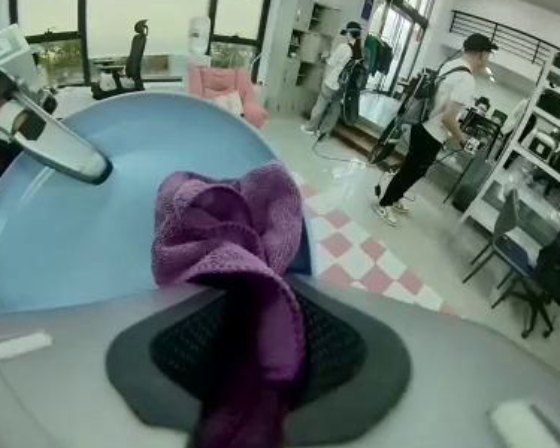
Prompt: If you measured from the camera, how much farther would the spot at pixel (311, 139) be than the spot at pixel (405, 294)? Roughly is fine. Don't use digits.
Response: two hundred thirty-three centimetres

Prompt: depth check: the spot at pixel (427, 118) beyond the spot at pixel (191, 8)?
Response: no

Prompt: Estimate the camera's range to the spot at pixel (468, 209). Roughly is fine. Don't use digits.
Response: two hundred eleven centimetres

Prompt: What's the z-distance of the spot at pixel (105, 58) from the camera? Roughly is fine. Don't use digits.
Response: one hundred eighty-six centimetres

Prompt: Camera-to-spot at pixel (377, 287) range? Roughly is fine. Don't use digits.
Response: fifty-six centimetres

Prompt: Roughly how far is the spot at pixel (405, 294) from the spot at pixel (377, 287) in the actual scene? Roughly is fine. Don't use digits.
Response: eight centimetres

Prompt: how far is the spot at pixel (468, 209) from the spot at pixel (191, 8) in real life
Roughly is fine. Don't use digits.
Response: four hundred twenty-one centimetres

